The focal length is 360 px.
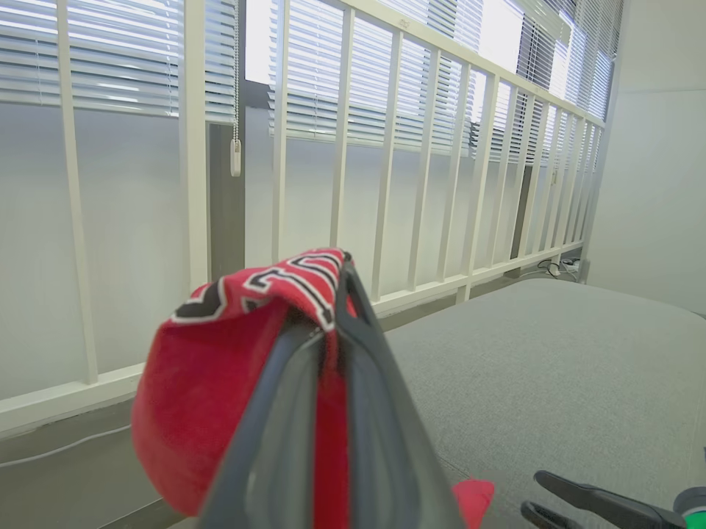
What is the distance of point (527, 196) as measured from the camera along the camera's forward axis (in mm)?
1961

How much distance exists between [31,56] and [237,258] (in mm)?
599

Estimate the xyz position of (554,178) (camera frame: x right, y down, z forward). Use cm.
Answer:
(111.9, -48.6, 209.7)

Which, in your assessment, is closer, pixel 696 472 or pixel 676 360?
pixel 696 472

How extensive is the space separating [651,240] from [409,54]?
1989 millimetres

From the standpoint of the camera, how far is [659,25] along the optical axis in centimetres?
203.5

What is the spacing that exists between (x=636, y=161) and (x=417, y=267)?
181.6cm

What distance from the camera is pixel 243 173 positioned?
0.925 m

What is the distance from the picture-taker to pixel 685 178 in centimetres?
206.5

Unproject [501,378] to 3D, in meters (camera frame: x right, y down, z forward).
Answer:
(0.230, 0.179, 0.591)

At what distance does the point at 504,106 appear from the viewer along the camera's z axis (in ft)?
5.089

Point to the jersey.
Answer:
[215, 367]

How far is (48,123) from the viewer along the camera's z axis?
2.127 ft

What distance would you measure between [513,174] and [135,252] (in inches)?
66.82

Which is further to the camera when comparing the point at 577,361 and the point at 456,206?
the point at 456,206

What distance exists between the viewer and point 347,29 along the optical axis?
2.875 ft

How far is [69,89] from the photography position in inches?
19.49

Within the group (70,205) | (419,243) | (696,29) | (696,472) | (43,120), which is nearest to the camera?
(696,472)
